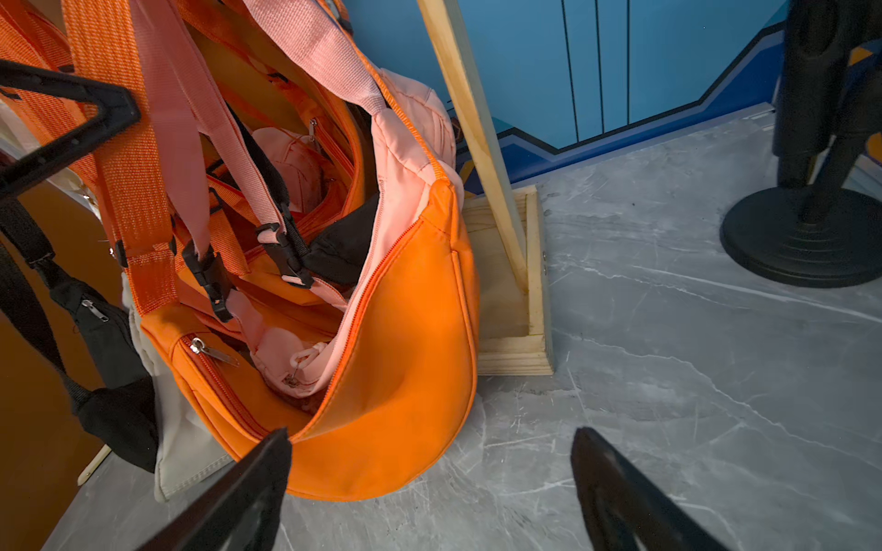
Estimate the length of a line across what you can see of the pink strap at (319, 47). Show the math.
Actual size ≈ 3.7 cm
Edge pixels: (300, 66), (340, 29)
Size in pixels = √((340 − 300)² + (66 − 29)²) = 54 px
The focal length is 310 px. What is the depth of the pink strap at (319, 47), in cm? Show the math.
Distance from the camera = focal length × actual size / size in pixels = 310 × 3.7 / 54 = 21.2 cm
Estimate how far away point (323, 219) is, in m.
0.42
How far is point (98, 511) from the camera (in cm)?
49.1
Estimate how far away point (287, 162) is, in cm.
44.8
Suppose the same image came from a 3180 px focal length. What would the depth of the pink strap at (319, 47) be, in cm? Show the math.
Distance from the camera = focal length × actual size / size in pixels = 3180 × 3.7 / 54 = 217.9 cm
